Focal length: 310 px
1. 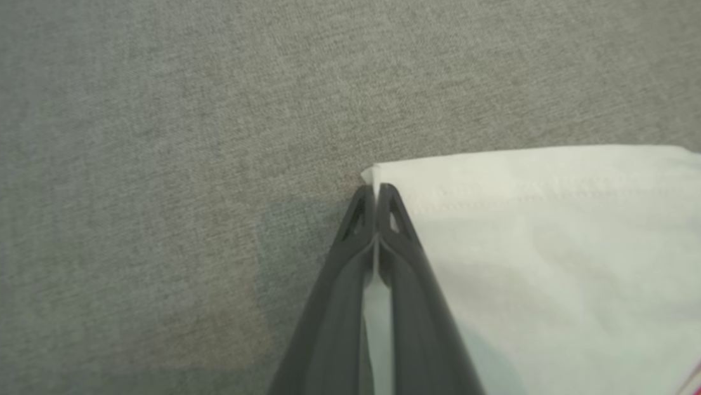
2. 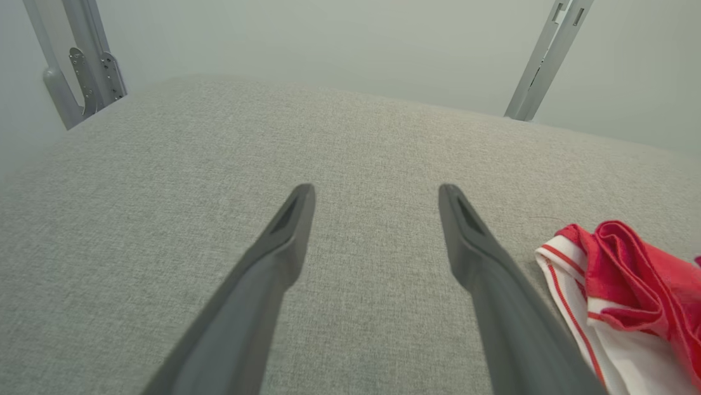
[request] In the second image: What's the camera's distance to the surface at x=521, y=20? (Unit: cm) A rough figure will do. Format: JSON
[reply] {"answer_cm": 60}
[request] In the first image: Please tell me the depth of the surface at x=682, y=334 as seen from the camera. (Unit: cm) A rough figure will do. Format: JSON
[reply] {"answer_cm": 9}
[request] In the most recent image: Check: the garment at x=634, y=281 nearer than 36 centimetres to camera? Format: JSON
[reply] {"answer": true}
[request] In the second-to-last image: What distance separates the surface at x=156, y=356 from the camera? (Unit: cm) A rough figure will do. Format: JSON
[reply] {"answer_cm": 10}
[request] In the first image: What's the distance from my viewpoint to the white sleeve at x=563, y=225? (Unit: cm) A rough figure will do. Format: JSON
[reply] {"answer_cm": 10}
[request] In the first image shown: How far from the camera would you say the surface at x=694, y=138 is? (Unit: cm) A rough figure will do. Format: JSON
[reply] {"answer_cm": 11}
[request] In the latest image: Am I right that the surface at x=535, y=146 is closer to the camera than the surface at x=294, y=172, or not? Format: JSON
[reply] {"answer": false}
